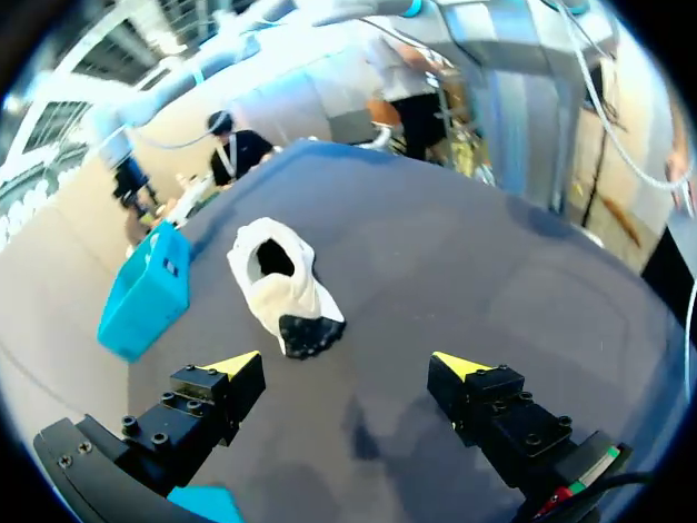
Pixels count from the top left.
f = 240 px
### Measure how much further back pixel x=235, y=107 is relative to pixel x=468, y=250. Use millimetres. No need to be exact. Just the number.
1248

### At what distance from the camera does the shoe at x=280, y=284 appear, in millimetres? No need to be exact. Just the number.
225

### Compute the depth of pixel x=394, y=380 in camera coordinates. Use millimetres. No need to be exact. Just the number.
229

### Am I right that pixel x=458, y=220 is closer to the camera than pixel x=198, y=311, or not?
Yes

